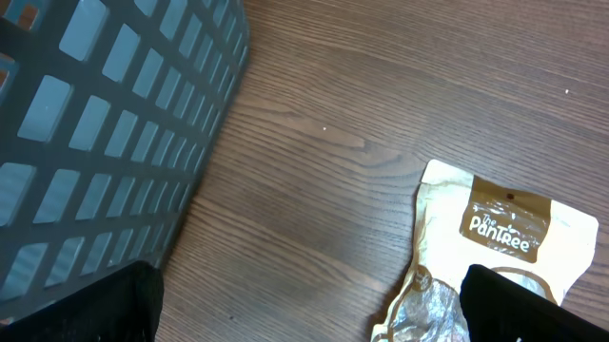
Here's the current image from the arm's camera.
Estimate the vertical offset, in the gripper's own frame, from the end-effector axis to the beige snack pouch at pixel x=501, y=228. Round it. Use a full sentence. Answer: In the end effector's frame, the vertical correction needed to align with the beige snack pouch at pixel x=501, y=228 is 0.09 meters down.
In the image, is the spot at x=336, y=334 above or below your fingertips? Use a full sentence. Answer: The spot at x=336, y=334 appears below the fingertips in the image.
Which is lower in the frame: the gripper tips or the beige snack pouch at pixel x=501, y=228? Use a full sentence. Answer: In the frame, the gripper tips appear lower than the beige snack pouch at pixel x=501, y=228.
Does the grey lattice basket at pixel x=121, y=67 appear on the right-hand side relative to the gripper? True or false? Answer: False.
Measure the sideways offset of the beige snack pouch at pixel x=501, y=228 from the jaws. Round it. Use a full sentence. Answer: With respect to the gripper tips, the lateral displacement of the beige snack pouch at pixel x=501, y=228 is 0.18 meters right.
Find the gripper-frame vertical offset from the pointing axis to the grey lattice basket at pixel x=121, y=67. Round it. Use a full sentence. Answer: In the end effector frame, the vertical misalignment between the approach axis and the grey lattice basket at pixel x=121, y=67 is 0.05 meters up.
